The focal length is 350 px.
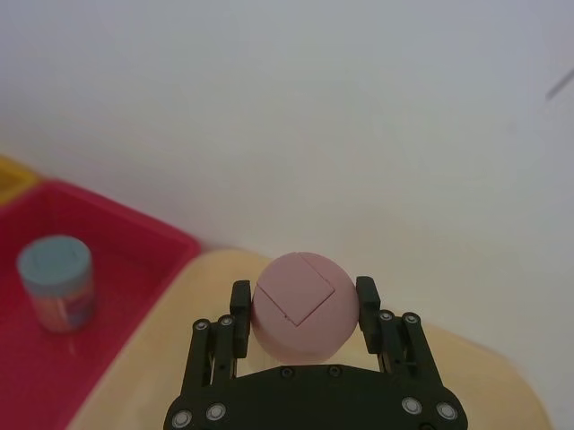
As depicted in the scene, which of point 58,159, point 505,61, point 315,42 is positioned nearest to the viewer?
point 505,61

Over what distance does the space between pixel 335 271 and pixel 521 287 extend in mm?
195

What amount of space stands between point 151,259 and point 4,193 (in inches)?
5.64

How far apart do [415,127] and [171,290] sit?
0.760ft

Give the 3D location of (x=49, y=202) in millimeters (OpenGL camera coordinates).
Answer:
(-236, 13, -345)

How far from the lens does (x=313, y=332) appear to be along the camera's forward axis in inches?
6.00

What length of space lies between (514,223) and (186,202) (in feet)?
0.92

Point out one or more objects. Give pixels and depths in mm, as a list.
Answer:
- pink-lidded jar (296,319): 154 mm

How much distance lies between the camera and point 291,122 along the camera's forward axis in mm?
259

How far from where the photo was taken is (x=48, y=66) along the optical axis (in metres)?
0.31

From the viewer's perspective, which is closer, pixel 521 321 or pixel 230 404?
pixel 230 404

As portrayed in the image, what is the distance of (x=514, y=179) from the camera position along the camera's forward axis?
0.743 feet

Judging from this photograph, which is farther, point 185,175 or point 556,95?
point 185,175

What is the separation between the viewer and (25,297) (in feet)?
1.04

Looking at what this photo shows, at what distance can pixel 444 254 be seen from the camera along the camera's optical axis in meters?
0.28

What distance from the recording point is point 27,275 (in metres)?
0.26

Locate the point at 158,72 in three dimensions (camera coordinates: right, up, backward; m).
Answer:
(-0.101, 0.111, -0.273)

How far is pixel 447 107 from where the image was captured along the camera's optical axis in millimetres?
216
